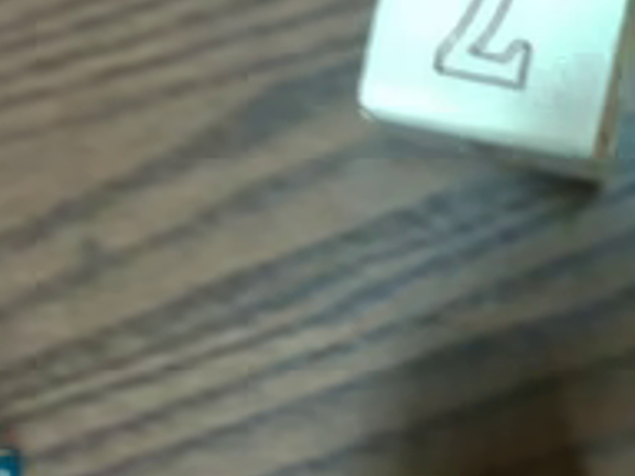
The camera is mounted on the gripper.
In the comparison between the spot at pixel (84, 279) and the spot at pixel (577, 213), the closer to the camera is the spot at pixel (577, 213).
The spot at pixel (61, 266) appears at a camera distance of 0.182 meters.
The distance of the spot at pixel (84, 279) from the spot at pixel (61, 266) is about 0.005 meters.
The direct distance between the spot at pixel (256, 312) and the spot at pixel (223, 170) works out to 0.023 meters.
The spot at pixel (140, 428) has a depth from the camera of 0.176 meters.
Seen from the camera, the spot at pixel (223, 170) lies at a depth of 0.173 meters.
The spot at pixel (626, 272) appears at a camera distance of 0.152 meters.
